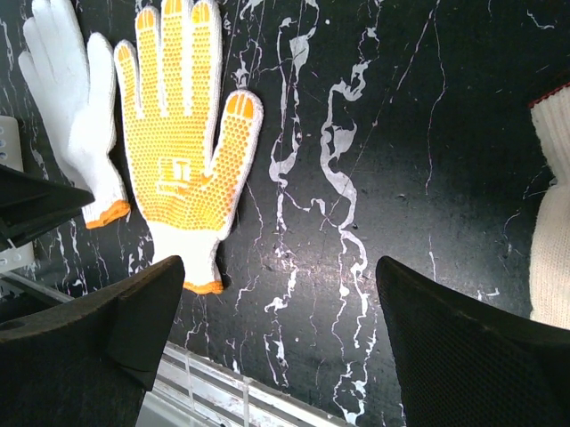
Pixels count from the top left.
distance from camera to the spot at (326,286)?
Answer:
23.8 centimeters.
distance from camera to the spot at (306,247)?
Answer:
24.0 centimeters.
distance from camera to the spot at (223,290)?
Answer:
29.1 centimeters.
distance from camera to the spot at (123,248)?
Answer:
35.8 centimeters.
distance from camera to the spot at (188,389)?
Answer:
34.7 centimeters.
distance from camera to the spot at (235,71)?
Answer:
24.3 centimeters.
